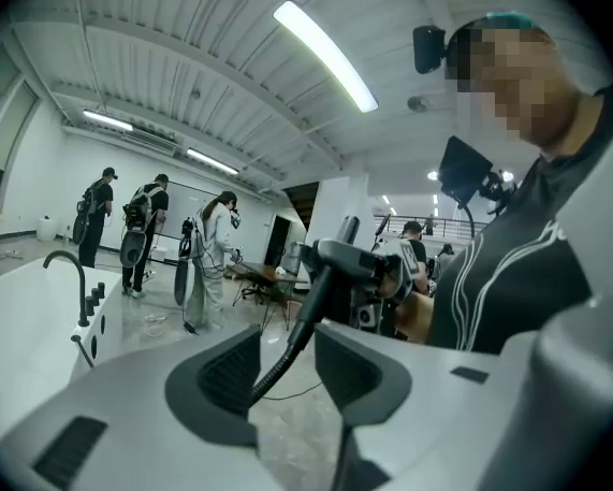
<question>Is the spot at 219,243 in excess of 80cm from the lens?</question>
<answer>yes</answer>
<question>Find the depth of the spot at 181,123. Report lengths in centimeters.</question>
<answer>190cm</answer>
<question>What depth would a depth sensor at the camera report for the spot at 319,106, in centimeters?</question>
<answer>158cm</answer>
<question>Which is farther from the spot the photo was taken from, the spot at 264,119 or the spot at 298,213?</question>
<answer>the spot at 298,213</answer>
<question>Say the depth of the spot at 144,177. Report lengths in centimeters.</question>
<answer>245cm</answer>
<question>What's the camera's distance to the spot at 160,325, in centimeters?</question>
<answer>112cm</answer>
